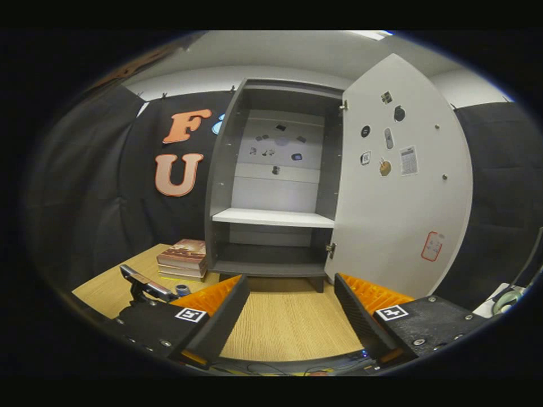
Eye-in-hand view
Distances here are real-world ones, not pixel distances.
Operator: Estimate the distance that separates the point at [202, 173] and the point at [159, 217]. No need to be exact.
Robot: 16 inches
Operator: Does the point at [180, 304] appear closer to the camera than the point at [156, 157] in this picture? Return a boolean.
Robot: true
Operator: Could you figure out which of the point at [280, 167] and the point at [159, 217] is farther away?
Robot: the point at [159, 217]
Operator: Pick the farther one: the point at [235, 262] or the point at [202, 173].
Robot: the point at [202, 173]
